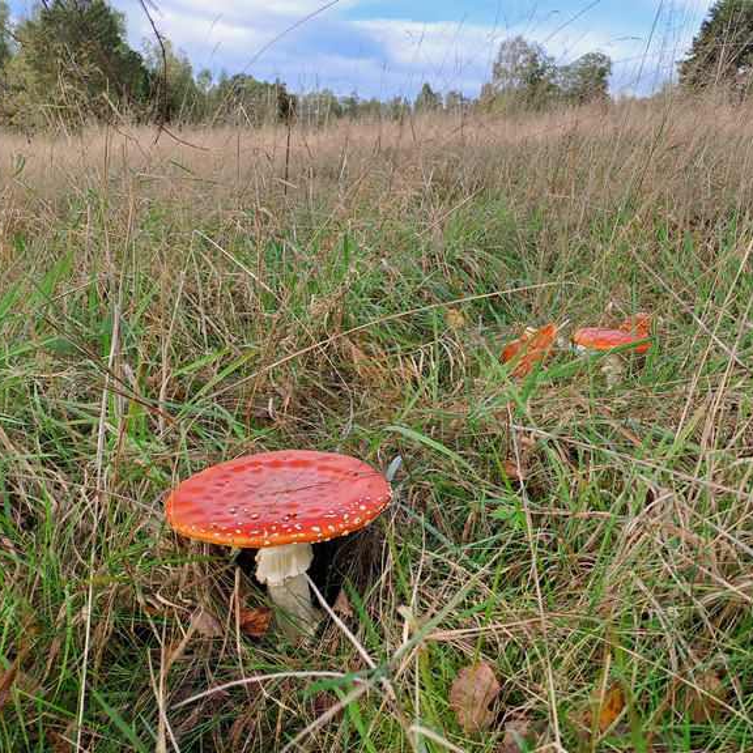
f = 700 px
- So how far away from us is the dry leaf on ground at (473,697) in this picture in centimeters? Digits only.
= 41.9
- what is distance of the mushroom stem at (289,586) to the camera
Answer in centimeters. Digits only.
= 51.7
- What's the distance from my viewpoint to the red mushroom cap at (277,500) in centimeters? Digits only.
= 46.6
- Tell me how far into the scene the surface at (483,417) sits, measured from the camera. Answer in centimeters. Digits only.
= 57.9
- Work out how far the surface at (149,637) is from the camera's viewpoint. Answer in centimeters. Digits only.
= 50.1
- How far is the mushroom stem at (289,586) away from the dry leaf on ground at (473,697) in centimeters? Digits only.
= 17.1
